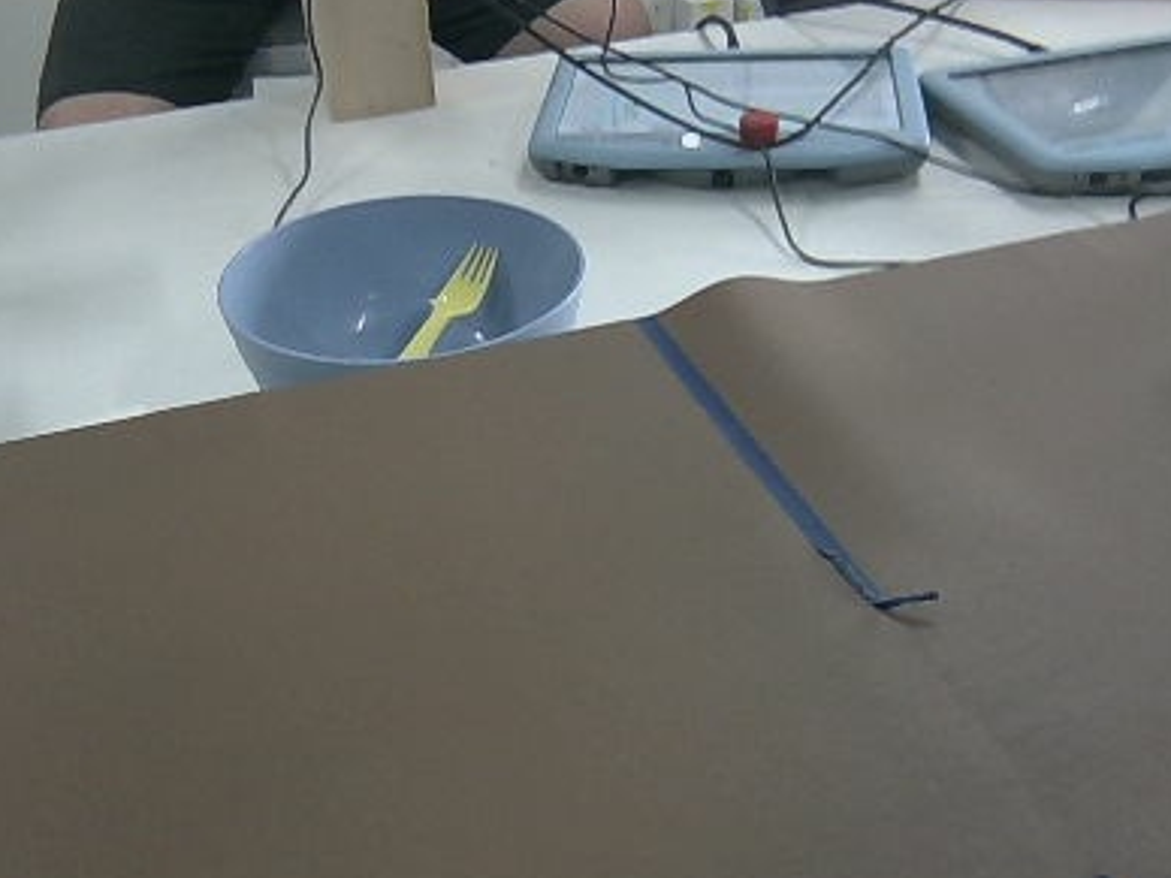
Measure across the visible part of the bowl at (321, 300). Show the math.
Physical size ~ 19.4 cm
Edges: (220, 313), (576, 246)
Apparent size = sqrt((576 - 220)**2 + (313 - 246)**2) = 362 px
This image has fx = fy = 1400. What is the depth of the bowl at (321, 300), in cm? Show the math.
Depth = focal length * physical size / apparent size = 1400 * 19.4 / 362 = 75.0 cm
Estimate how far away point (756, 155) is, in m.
1.007
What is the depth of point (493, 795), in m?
0.441
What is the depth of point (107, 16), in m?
1.349
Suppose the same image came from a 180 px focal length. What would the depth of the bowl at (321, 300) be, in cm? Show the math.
Depth = focal length * physical size / apparent size = 180 * 19.4 / 362 = 9.6 cm
